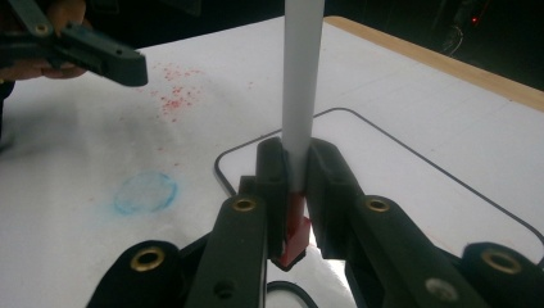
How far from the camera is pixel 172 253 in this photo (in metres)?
0.061

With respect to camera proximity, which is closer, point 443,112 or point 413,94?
point 443,112

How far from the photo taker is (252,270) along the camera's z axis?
53 mm

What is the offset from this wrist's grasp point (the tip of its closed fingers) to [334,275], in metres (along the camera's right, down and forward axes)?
(0.030, 0.065, 0.057)

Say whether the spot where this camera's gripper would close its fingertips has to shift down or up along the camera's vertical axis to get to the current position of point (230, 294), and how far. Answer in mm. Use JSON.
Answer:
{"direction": "down", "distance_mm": 17}

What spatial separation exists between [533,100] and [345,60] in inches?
9.14

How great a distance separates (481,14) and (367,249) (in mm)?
2062

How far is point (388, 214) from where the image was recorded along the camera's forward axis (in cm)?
6.8

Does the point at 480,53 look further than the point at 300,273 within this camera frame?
Yes

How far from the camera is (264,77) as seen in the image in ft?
1.184

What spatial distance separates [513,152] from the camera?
253 millimetres

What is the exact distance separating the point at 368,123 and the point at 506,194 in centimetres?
12.5

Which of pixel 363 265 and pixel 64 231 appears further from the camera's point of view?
pixel 64 231

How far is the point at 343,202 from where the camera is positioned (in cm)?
7.6

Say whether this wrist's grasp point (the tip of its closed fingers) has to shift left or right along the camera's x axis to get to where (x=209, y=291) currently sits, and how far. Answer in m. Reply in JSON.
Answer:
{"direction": "left", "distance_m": 0.020}

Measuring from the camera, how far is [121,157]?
25.4 centimetres

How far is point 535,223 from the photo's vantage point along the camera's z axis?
7.77 inches

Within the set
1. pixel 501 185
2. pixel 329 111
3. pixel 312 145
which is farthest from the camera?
pixel 329 111

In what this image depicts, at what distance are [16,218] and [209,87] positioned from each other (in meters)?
0.221

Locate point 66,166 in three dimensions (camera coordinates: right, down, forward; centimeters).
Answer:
(-18.3, 1.0, 24.6)

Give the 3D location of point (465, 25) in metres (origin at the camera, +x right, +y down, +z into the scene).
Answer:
(1.112, -0.743, 1.580)

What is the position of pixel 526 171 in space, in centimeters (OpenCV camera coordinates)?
(21.8, 1.4, 23.6)

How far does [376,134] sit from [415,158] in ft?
0.140

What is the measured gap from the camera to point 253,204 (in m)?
0.073

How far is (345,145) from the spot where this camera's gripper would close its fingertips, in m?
0.158

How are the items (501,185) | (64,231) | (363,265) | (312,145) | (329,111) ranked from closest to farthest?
(363,265), (312,145), (64,231), (501,185), (329,111)

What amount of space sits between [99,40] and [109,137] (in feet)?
0.507
